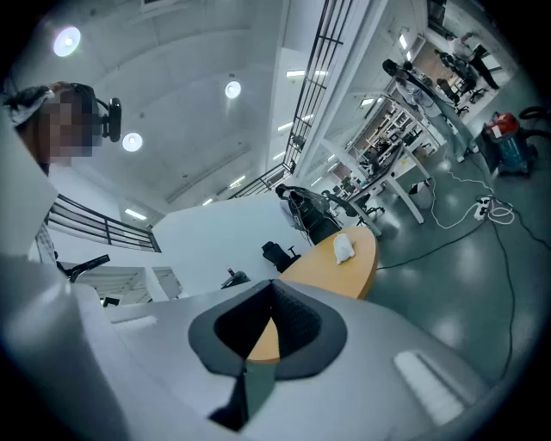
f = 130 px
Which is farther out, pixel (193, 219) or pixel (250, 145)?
pixel (250, 145)
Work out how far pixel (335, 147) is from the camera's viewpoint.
roughly 10.2 ft
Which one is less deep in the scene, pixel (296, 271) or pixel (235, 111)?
pixel (296, 271)
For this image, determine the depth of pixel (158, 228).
roughly 9.2 ft
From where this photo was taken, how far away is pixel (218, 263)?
roughly 9.0 ft
